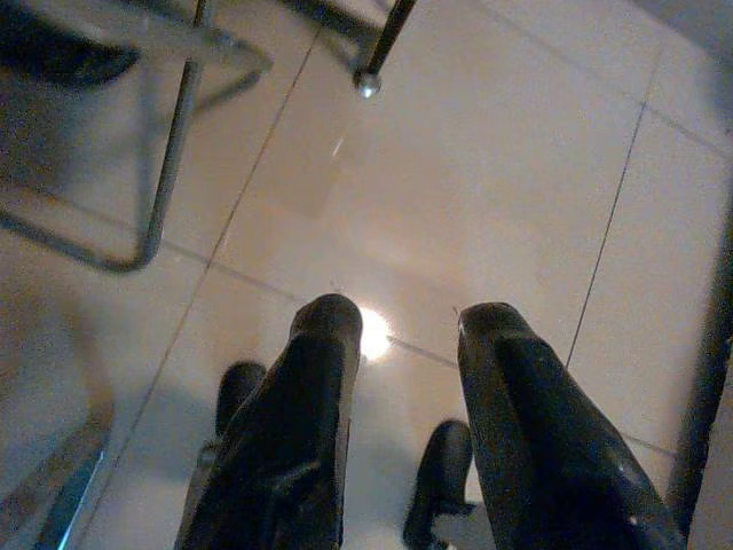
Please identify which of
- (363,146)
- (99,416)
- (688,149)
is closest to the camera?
(99,416)

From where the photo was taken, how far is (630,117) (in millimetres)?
817

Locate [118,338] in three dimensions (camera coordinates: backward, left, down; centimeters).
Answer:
(-59.3, 32.2, 8.2)

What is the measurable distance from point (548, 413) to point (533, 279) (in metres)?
0.70

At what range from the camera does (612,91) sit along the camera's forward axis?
2.672 ft

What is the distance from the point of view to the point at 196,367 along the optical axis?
61.1 cm

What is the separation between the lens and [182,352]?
0.61 m

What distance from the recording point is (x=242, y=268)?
634 mm

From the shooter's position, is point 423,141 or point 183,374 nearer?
point 183,374

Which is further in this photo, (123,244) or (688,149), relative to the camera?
(688,149)

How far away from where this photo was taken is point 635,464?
6.2 cm

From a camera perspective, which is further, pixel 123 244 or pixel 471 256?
pixel 471 256

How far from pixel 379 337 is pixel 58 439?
42.0 centimetres

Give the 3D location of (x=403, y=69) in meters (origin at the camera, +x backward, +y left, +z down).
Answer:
(-0.716, -0.050, -0.315)

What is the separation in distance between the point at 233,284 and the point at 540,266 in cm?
46.5

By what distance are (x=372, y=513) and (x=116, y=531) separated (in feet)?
1.04

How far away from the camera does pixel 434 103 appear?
2.369 ft

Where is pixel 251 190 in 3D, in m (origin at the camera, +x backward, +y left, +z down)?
(-0.647, 0.165, -0.116)

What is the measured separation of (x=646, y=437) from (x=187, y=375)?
0.70m

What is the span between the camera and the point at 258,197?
64.8 centimetres

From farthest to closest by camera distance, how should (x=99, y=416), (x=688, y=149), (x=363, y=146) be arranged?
1. (x=688, y=149)
2. (x=363, y=146)
3. (x=99, y=416)

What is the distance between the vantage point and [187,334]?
611 millimetres

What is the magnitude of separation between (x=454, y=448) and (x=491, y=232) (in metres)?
0.32
